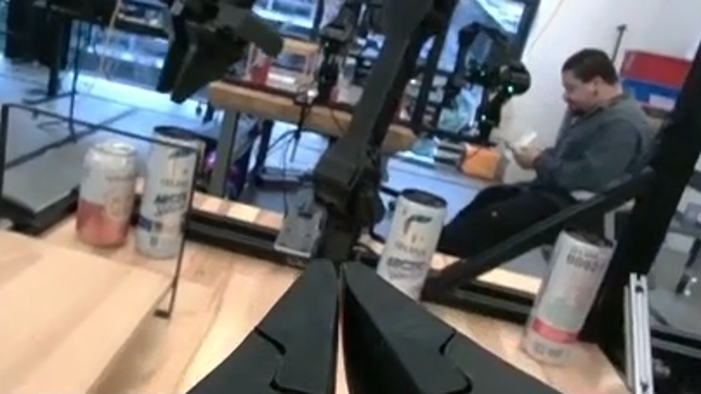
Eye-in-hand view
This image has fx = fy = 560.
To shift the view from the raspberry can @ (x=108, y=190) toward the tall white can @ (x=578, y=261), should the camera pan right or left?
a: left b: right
b
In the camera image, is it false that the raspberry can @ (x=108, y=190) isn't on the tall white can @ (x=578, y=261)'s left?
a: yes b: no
a
